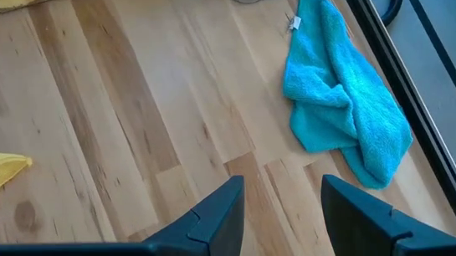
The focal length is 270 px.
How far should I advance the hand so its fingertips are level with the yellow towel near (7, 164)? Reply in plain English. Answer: Looks like 13.5 centimetres.
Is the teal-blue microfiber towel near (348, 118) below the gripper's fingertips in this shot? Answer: No.
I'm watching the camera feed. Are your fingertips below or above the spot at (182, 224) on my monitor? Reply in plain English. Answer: The fingertips appear above the spot at (182, 224) in the image.
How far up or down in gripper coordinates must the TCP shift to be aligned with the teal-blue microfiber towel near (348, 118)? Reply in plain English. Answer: It's 3.6 centimetres down.
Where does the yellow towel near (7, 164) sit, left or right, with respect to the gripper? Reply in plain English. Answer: Pretty sure it's left.
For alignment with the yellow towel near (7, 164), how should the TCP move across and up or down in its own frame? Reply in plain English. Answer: You'd move 25.2 centimetres left and 5.6 centimetres down.
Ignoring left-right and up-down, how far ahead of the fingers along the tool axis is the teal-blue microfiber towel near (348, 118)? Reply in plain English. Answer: Looks like 22.5 centimetres.
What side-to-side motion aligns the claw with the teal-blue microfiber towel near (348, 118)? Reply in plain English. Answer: My estimate is 9.6 centimetres right.
